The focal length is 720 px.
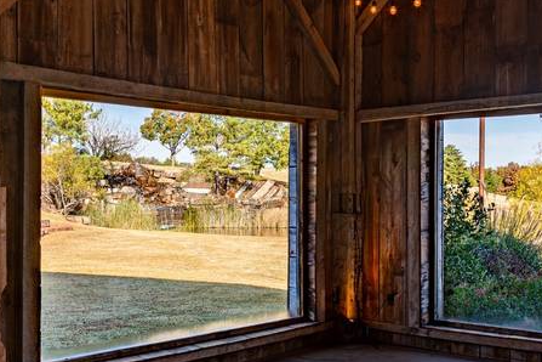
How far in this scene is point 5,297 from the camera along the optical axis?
190 inches

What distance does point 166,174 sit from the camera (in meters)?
6.05

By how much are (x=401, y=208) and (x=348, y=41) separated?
177cm

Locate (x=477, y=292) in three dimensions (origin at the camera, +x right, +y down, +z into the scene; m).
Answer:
(1.94, 1.04, 6.73)

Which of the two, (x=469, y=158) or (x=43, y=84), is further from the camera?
(x=469, y=158)

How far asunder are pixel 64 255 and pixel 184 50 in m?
1.91

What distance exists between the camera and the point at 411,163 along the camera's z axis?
699 cm

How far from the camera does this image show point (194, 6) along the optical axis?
237 inches

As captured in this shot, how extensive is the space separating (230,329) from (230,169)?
56.6 inches

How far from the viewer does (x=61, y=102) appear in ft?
17.3

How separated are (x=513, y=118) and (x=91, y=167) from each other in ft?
12.2

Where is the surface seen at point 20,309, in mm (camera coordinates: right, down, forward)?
(-1687, 860, 4882)

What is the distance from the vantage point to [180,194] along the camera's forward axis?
619 centimetres

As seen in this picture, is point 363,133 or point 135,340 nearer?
point 135,340

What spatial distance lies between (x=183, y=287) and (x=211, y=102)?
1.62 m

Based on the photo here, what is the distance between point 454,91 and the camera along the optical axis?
21.8ft

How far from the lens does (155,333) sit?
5.83 m

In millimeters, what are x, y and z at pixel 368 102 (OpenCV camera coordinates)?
(990, -798, 7296)

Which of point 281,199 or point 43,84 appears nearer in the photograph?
point 43,84

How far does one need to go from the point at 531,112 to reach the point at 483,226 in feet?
3.81

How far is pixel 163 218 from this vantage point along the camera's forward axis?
6106mm
